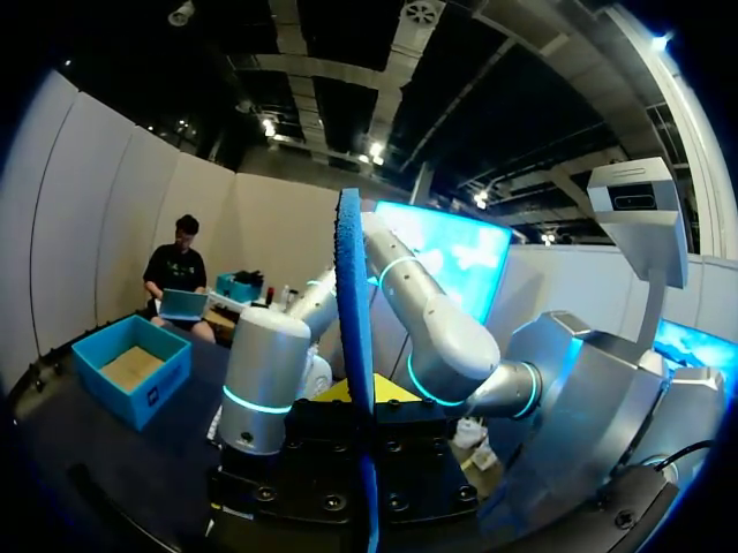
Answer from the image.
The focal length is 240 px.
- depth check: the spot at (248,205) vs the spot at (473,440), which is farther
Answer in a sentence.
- For the spot at (248,205) versus the spot at (473,440), the deeper object is the spot at (248,205).
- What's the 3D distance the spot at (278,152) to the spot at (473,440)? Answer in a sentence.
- Measured point to point, the spot at (278,152) and the spot at (473,440) are 24.4 ft apart.
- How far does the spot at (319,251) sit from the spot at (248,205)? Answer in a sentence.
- Measured point to point, the spot at (248,205) and the spot at (319,251) are 3.4 ft apart.
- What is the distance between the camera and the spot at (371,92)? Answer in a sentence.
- The z-distance from the camera to the spot at (371,92) is 10.9 ft.
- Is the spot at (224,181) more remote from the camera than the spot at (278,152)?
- no
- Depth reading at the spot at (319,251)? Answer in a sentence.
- The spot at (319,251) sits 7.7 ft from the camera.
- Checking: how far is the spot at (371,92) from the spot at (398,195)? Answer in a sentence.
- distance from the spot at (371,92) to the spot at (398,195) is roughly 9.6 ft
